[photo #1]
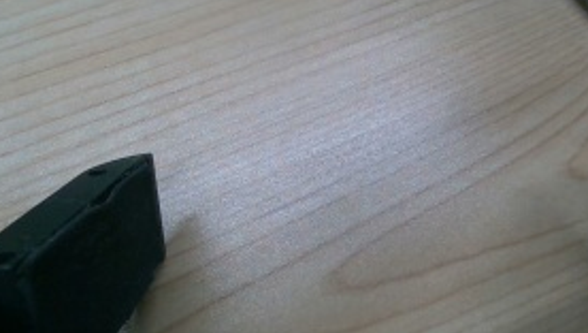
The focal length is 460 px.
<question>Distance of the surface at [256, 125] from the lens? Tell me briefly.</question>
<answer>Looks like 113 millimeters.</answer>
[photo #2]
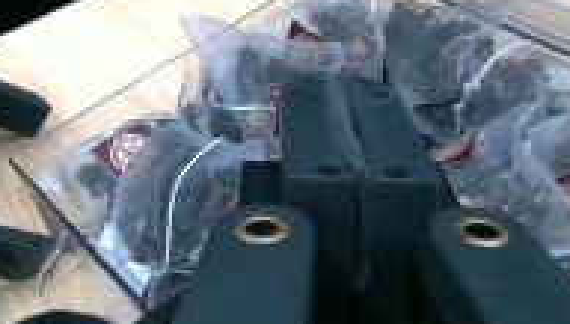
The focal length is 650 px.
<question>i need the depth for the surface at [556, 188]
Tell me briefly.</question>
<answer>181 millimeters.</answer>
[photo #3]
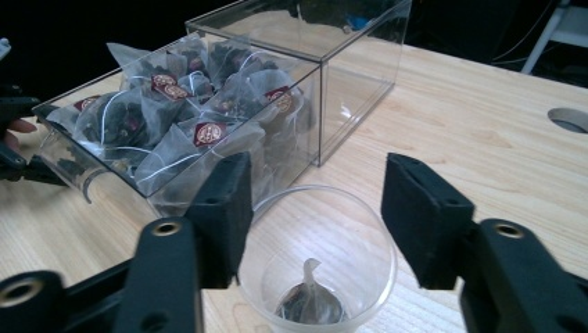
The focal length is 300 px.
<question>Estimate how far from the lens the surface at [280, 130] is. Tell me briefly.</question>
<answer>Looks like 225 millimeters.</answer>
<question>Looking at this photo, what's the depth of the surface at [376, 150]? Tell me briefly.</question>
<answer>309 millimeters or so.</answer>
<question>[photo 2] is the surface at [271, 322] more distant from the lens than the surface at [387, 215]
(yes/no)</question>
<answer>no</answer>
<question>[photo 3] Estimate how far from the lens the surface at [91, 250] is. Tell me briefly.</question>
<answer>Estimated at 239 millimeters.</answer>
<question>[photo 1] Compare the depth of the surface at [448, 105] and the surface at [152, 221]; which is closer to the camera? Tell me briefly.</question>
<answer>It looks like the surface at [152, 221] is nearer.</answer>
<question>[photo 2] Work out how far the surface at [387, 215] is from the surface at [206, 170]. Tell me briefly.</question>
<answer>About 114 millimeters apart.</answer>
